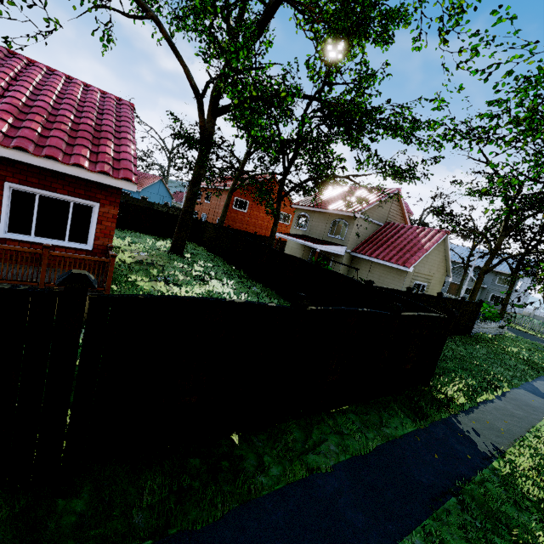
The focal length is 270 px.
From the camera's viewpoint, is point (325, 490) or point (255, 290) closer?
point (325, 490)

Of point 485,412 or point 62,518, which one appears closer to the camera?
point 62,518

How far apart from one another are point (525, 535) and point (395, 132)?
2302 cm

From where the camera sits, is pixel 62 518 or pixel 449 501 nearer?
pixel 62 518

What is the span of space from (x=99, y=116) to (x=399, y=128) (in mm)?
19487

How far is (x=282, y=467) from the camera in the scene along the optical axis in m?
4.38

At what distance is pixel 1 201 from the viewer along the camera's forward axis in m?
6.85

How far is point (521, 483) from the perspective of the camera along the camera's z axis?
553 centimetres

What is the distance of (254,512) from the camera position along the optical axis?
3.57 meters

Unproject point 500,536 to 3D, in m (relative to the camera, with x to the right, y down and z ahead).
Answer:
(3.55, 4.12, 4.23)

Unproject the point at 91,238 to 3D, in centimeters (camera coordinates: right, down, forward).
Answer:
(-535, -100, 806)

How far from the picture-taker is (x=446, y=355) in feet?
40.5

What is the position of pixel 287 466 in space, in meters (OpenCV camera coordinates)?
(0.26, 3.15, 4.42)

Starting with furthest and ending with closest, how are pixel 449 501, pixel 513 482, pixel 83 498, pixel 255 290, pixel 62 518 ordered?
pixel 255 290, pixel 513 482, pixel 449 501, pixel 83 498, pixel 62 518

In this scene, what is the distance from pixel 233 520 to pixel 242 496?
31 centimetres

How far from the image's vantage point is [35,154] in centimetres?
646

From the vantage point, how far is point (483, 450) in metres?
6.28

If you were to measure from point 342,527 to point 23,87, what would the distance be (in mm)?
12943

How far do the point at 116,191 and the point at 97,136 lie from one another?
1.96 metres

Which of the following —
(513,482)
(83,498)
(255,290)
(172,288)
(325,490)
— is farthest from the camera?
(255,290)

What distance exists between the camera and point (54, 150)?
22.3 feet

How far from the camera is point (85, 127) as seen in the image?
8.24 m

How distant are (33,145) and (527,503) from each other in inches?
508
